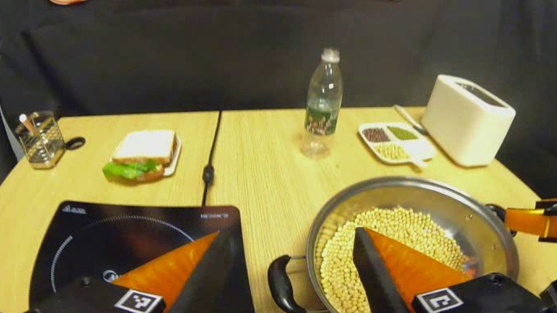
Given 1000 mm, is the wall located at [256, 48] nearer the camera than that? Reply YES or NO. YES.
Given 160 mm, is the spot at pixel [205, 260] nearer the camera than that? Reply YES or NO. YES.
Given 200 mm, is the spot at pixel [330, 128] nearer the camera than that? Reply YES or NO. NO.
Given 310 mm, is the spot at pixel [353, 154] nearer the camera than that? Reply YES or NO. NO.
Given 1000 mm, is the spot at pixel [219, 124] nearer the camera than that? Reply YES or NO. YES.
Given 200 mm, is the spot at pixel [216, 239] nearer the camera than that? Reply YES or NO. YES.
